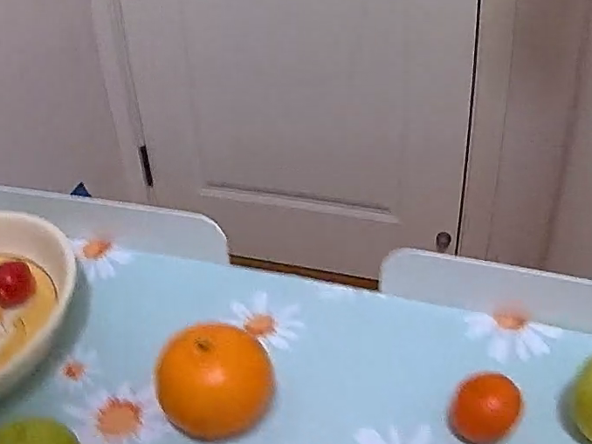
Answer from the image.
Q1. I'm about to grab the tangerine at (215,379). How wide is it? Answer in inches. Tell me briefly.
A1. 2.4 inches

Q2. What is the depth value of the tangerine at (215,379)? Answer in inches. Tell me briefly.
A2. That's 12.3 inches.

